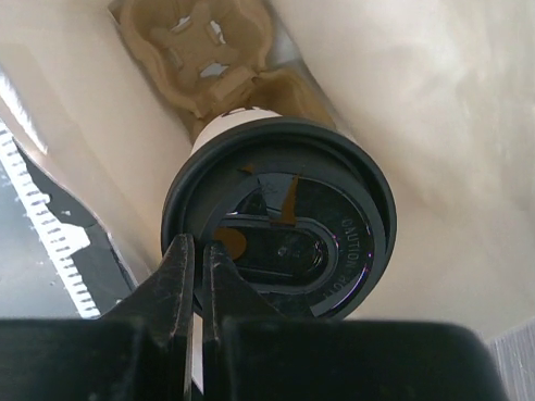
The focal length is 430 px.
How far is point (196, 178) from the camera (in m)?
0.147
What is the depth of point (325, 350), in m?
0.033
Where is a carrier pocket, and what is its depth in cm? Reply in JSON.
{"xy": [195, 30], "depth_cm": 35.6}
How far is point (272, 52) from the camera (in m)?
0.368
